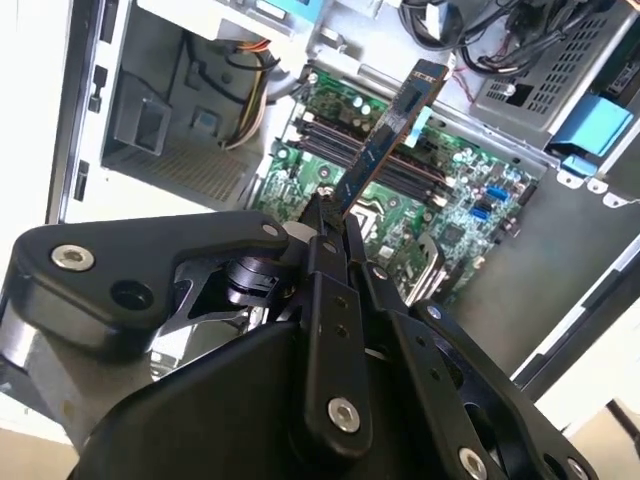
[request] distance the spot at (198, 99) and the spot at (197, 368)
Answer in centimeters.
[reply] Straight line: 34.2 centimeters.
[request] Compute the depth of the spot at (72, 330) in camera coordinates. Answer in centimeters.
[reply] 6.2 centimeters, roughly.
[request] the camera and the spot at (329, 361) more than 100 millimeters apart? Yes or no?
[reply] No
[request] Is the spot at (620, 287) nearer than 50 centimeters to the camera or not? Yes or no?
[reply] Yes
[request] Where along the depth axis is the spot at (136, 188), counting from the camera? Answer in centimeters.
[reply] It's roughly 24.0 centimeters from the lens.
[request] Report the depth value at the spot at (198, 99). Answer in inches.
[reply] Roughly 14.2 inches from the viewpoint.
